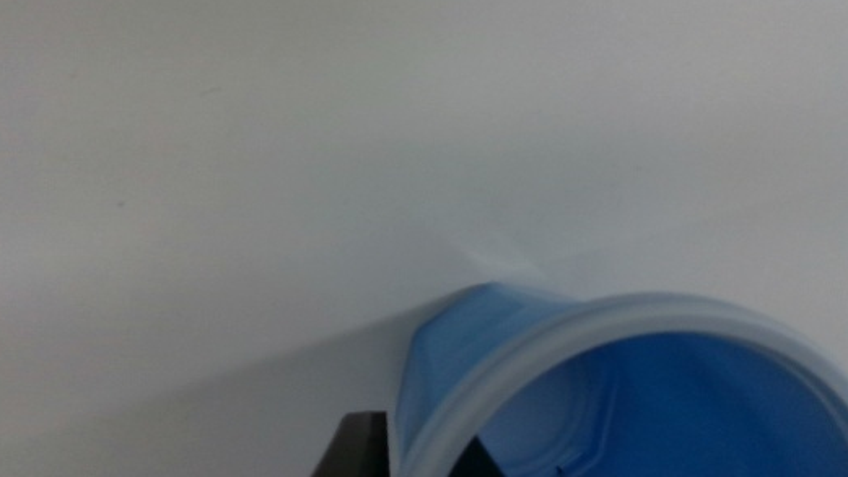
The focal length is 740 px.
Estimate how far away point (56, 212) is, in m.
0.139
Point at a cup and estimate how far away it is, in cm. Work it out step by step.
Position in the image: (630, 396)
Edges: (402, 380), (847, 380)
Size in the image = 847 - 402 = 445 px
True size ≈ 9.9 cm
Depth = focal length × true size / size in the image = 740 × 9.9 / 445 = 16.5 cm
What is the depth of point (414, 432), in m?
0.144
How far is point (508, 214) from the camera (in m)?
0.149
